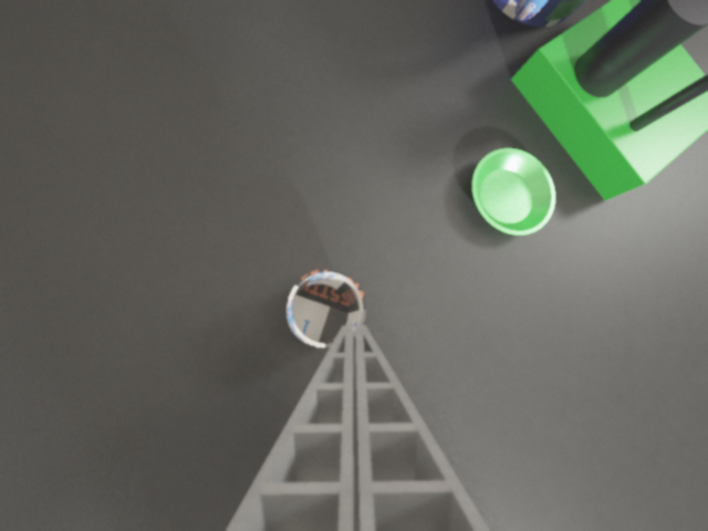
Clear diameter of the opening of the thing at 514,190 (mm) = 47 millimeters
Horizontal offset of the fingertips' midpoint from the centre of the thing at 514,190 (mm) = 134 millimeters
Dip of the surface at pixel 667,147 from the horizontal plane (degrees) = 0°
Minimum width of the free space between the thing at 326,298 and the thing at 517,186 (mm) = 87 millimeters
